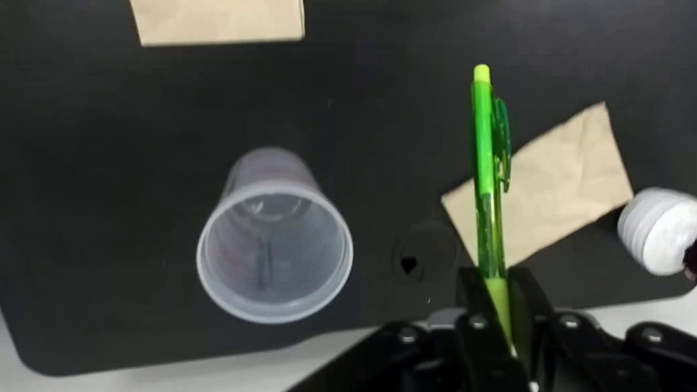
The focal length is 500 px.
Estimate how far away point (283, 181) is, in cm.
28.6
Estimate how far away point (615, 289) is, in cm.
56.8
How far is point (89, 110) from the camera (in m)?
0.34
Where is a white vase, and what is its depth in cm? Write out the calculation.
Pixel: (666, 227)
Edges: (638, 262), (683, 193)
Size in the image = √((683 − 638)² + (262 − 193)²) = 82 px
Physical size ≈ 7.9 cm
Distance from the camera = focal length × physical size / size in the image = 500 × 7.9 / 82 = 48.2 cm
